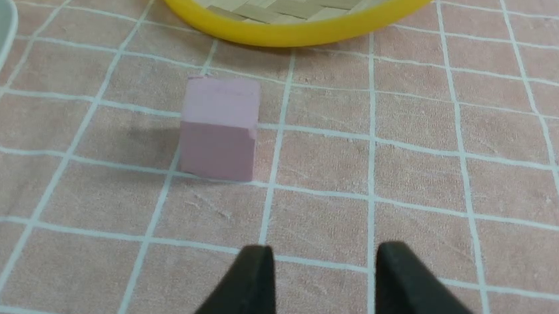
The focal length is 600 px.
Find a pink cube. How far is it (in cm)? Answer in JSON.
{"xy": [220, 100], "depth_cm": 27.6}
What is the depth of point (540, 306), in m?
0.25
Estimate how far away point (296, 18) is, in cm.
37.9
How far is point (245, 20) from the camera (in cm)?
37.9
